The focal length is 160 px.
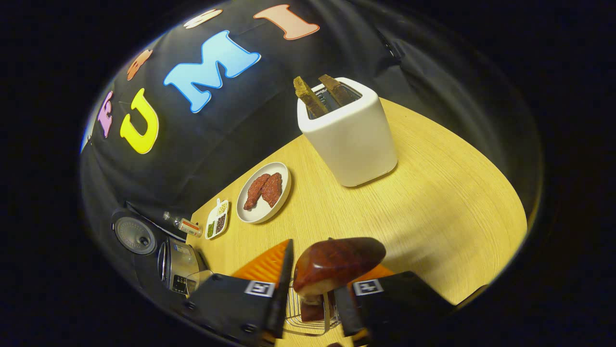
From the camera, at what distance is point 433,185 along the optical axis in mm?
197

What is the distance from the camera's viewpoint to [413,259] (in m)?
0.15

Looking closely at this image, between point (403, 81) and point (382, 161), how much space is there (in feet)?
2.06

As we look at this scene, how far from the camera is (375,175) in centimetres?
25.5

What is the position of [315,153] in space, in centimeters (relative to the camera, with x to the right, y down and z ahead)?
(2.3, -7.7, 44.5)

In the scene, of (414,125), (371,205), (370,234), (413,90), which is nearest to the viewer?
(370,234)

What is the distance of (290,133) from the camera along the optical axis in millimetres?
694

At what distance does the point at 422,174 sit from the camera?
0.726ft

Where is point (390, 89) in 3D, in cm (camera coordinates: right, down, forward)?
(39.8, -48.0, 55.1)

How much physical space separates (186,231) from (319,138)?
2.287ft

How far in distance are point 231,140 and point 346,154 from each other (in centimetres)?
59.4

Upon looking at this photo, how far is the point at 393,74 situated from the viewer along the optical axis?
484 mm

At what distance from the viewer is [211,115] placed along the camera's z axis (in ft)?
1.73

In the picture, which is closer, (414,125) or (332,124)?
(332,124)

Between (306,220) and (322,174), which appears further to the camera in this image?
(322,174)

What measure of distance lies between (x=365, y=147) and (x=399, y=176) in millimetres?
105

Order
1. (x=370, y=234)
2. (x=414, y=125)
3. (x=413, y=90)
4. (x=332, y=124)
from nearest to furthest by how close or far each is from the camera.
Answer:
(x=332, y=124) < (x=370, y=234) < (x=414, y=125) < (x=413, y=90)

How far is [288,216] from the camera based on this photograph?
0.34m

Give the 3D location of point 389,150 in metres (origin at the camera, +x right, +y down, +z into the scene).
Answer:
(0.128, -0.049, 0.217)

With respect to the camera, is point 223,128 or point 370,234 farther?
point 223,128

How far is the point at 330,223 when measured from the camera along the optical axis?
0.27m

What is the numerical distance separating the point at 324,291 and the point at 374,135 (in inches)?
8.12
